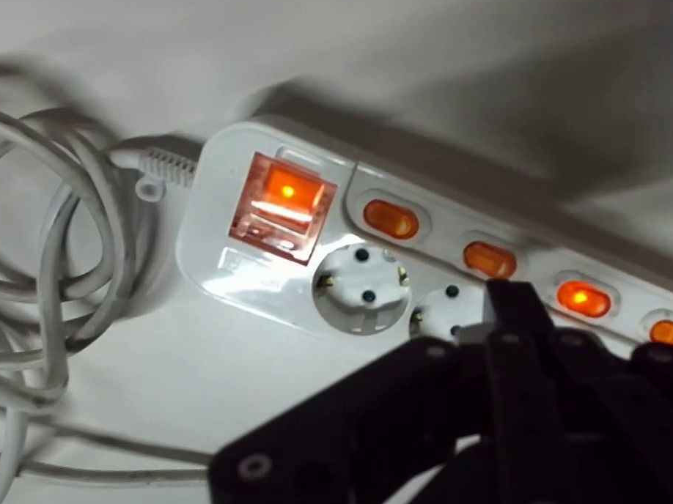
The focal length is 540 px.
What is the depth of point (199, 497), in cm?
7.8
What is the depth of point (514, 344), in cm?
12.5
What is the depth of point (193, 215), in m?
0.205
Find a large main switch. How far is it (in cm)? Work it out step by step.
Position in the image: (284, 206)
Opposite edges: (266, 250), (298, 165)
Size in the image = sqrt((298 - 266)^2 + (250 - 165)^2) = 91 px
True size ≈ 3.6 cm
Distance from the camera = focal length * true size / size in the image = 540 * 3.6 / 91 = 21.4 cm
